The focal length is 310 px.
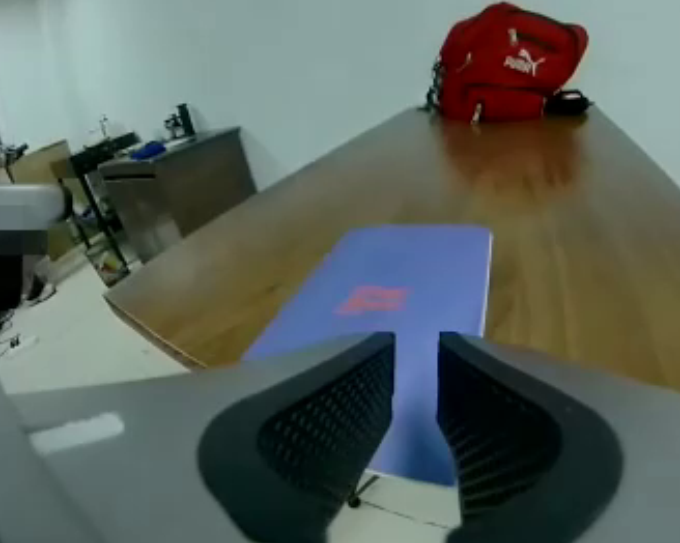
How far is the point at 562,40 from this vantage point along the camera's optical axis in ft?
1.475

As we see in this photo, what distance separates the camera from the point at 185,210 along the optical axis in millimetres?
1329

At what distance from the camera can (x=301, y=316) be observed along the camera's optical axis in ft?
0.775

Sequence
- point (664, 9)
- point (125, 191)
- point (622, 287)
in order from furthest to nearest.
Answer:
point (125, 191), point (664, 9), point (622, 287)

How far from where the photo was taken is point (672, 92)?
0.458 m

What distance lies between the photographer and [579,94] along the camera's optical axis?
19.81 inches

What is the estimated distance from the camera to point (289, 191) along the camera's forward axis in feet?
1.614

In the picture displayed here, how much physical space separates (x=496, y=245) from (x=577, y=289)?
8.0 centimetres

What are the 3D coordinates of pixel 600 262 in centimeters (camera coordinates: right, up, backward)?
(19.0, -0.4, -18.6)

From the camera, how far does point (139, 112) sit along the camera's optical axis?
6.057 feet

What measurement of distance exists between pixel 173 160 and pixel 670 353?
1.493 metres

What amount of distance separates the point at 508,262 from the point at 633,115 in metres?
0.873

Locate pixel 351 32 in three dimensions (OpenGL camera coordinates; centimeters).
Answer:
(0.2, 79.4, -86.6)

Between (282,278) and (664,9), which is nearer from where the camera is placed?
(282,278)

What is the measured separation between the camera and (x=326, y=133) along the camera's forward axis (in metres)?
1.175

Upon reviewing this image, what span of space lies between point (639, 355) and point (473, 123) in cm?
63.3

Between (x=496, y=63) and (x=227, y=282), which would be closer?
(x=227, y=282)

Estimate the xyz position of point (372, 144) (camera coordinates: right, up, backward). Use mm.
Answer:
(62, 271, -634)

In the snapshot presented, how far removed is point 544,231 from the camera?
0.238 meters

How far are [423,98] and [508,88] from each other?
0.400 meters

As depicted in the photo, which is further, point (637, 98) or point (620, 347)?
point (637, 98)

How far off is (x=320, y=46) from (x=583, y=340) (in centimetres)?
119.0

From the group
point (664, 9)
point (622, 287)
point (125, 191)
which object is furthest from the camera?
point (125, 191)
